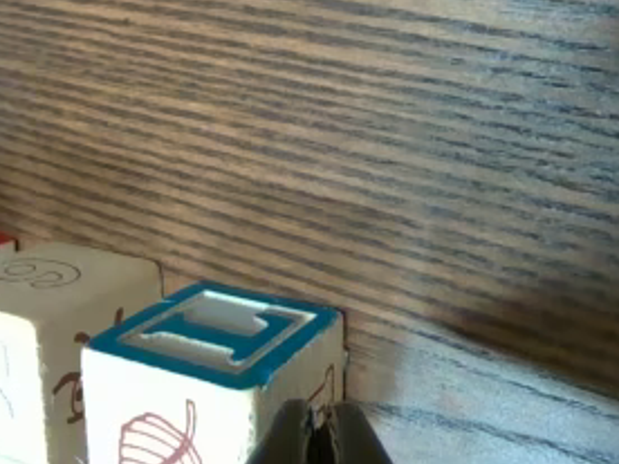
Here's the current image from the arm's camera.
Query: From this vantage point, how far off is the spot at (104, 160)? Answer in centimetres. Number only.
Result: 13.6
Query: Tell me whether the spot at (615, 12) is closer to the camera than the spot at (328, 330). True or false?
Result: true
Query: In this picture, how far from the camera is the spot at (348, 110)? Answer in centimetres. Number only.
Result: 11.1
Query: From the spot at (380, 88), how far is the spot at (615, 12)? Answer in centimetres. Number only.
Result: 3.4
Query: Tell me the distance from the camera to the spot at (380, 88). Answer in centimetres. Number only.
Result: 10.7
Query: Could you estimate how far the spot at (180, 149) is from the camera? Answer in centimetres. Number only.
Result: 12.8
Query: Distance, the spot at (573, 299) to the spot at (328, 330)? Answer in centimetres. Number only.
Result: 3.7
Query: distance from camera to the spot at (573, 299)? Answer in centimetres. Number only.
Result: 10.2
